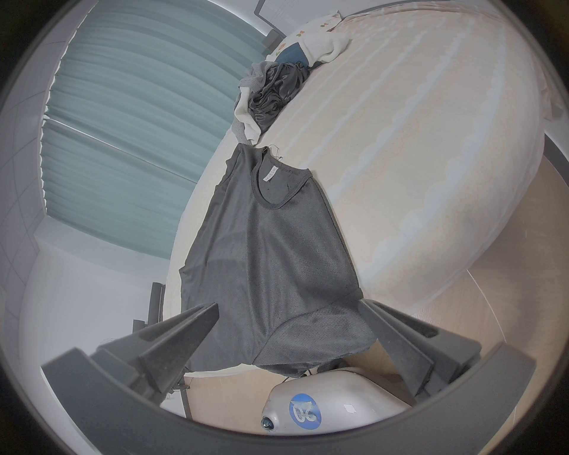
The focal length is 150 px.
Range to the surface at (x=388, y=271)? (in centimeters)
9.9 cm.
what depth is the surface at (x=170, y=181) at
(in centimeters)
143.7 cm.
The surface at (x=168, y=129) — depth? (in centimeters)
107.9 cm.
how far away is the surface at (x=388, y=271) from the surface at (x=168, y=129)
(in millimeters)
1801 mm.
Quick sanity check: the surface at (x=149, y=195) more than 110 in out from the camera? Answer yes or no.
No.
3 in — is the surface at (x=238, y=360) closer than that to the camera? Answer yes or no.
No.
